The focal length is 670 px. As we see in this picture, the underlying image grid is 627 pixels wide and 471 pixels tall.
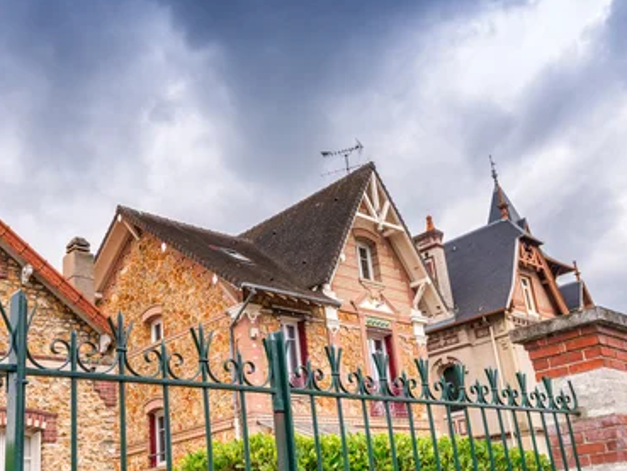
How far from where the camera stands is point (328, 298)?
1493 cm

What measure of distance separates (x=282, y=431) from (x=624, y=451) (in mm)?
2599

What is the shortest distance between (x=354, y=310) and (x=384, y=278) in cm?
168

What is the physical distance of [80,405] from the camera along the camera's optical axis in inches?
462

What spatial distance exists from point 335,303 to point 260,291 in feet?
7.69

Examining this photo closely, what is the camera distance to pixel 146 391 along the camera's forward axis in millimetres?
14635

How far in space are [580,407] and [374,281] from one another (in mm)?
12272

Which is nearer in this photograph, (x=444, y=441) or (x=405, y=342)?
(x=444, y=441)

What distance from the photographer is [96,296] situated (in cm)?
1674

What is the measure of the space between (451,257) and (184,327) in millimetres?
12429

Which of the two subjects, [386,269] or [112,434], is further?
[386,269]

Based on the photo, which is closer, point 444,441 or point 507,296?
point 444,441

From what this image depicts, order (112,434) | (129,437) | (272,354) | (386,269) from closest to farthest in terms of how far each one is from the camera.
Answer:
(272,354), (112,434), (129,437), (386,269)

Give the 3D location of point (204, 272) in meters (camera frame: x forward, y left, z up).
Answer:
(14.15, 2.31, -0.80)

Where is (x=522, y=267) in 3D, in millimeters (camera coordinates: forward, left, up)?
(22096, -6695, -1062)

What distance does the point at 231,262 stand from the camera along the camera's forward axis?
15.1m

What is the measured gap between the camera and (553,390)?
4.61 meters

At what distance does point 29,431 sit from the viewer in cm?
1064

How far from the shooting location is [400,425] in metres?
14.8

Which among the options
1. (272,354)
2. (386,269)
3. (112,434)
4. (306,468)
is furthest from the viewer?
(386,269)

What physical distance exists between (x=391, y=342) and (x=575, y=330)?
12007mm

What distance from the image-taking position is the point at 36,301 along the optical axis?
36.8 ft

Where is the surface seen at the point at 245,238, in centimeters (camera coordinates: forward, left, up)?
(2033, 207, -11)
